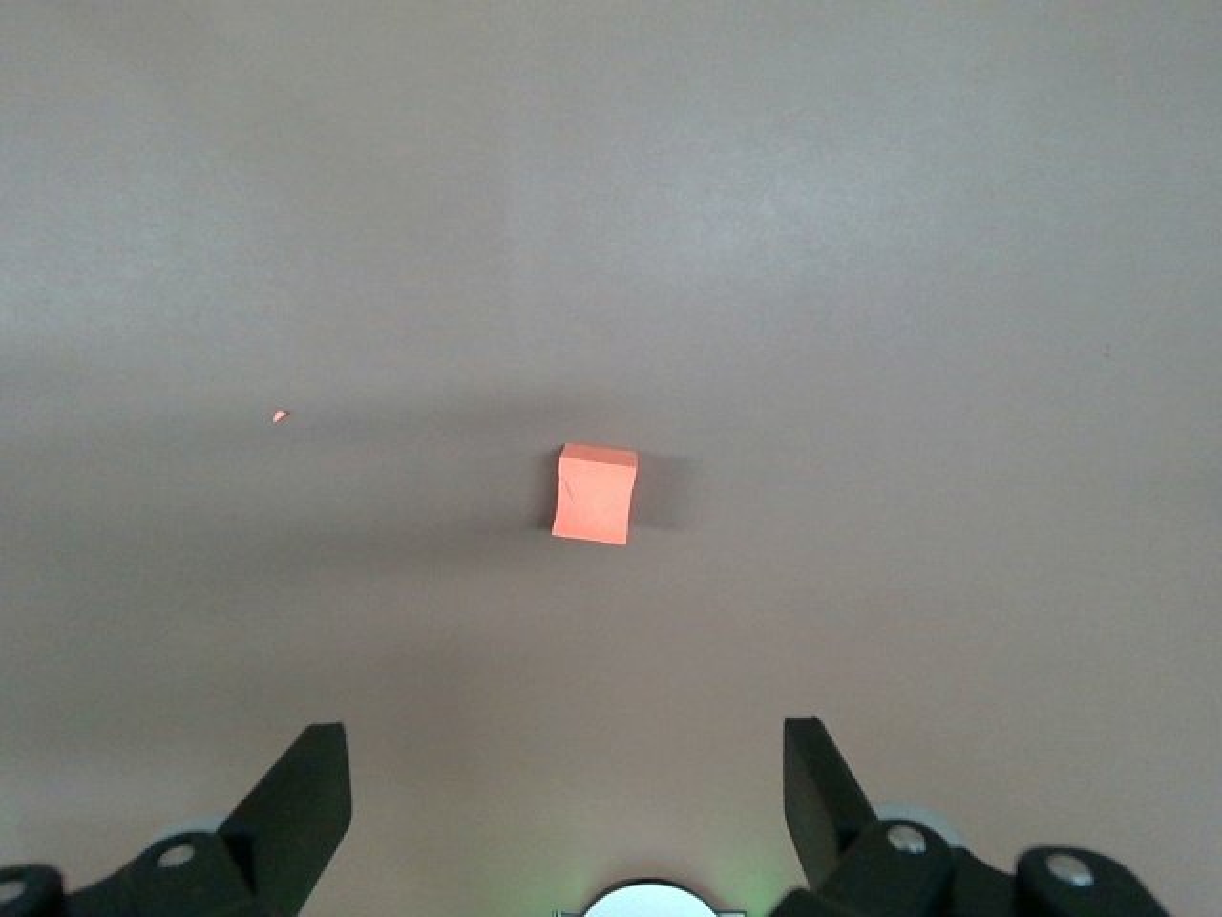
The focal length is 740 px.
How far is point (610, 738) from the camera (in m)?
0.674
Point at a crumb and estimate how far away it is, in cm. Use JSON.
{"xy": [279, 415], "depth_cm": 61.6}
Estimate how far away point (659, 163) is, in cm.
56.1
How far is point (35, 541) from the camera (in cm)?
64.9
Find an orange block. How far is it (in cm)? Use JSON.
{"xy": [592, 493], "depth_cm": 55.9}
